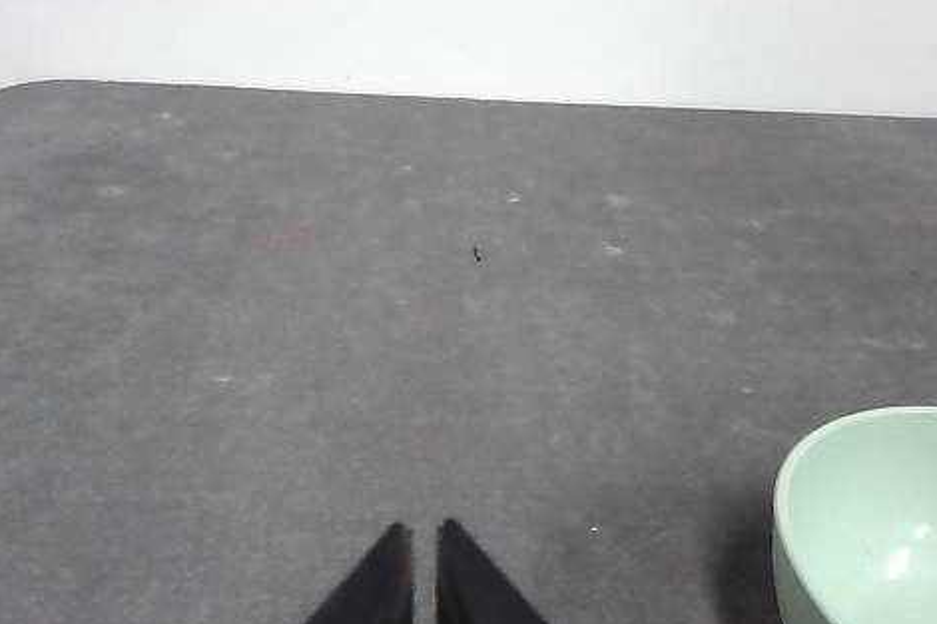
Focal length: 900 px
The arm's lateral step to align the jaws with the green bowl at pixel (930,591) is 157 millimetres to the right.
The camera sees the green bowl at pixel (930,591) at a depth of 285 millimetres.
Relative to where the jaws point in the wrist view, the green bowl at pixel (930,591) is 105 millimetres down.
